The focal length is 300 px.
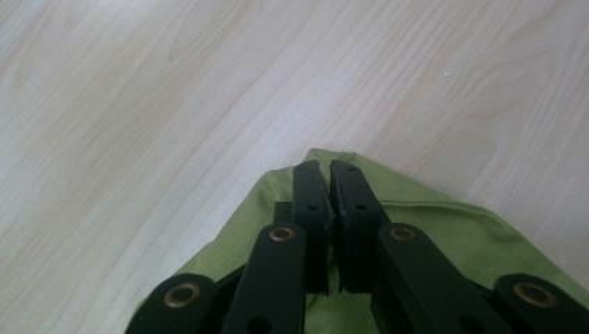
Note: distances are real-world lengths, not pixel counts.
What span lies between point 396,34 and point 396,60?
1.7 centimetres

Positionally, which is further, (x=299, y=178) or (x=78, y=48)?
(x=78, y=48)

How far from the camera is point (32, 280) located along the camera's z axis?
6.70 inches

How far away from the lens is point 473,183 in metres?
0.172

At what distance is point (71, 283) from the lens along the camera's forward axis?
170mm

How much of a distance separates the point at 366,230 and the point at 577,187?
0.168 meters

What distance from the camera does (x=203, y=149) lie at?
0.178 m

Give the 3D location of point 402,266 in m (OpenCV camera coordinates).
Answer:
(0.022, 0.020, 0.061)

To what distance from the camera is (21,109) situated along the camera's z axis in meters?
0.185

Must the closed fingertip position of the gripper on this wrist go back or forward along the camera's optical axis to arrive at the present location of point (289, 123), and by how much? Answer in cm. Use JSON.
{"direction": "forward", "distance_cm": 6.6}

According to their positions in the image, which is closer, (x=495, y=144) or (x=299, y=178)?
(x=299, y=178)

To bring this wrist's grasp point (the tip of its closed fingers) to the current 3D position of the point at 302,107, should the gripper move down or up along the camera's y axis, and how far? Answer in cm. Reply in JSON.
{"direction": "up", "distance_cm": 4.3}

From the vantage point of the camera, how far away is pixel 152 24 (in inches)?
7.49

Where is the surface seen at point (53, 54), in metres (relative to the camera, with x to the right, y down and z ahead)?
(-0.153, -0.071, 0.189)

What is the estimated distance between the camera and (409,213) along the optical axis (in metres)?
0.167

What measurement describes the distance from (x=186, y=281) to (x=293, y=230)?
0.027m

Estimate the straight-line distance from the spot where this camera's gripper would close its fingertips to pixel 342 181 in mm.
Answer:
20

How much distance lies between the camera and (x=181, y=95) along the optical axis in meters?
0.183

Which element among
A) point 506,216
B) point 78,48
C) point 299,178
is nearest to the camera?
point 299,178

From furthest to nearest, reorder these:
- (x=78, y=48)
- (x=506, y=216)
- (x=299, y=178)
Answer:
1. (x=78, y=48)
2. (x=506, y=216)
3. (x=299, y=178)

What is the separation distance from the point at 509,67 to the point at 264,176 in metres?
0.161

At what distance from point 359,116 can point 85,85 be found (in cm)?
17.0

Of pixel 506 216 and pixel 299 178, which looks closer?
pixel 299 178

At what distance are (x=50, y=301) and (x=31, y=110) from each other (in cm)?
11.4

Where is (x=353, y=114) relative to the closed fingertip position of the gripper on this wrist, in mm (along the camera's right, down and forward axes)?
(25, -39, 66)

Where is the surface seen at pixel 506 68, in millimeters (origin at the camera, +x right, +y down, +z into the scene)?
(128, -59, 181)

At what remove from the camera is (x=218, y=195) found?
175mm
